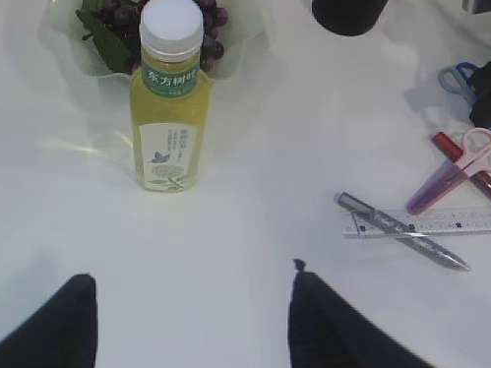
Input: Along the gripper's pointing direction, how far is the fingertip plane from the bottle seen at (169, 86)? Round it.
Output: 0.23 metres
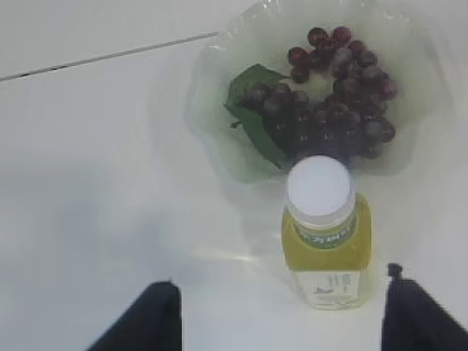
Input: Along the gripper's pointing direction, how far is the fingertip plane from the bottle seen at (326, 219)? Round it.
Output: 0.22 metres
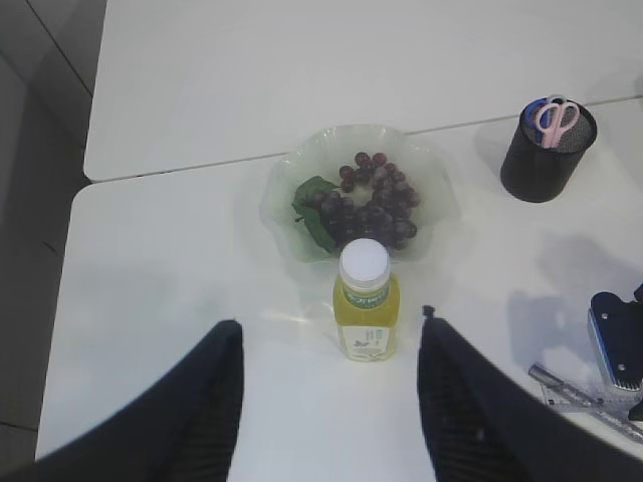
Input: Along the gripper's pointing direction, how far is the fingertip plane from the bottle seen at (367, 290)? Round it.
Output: 0.25 metres
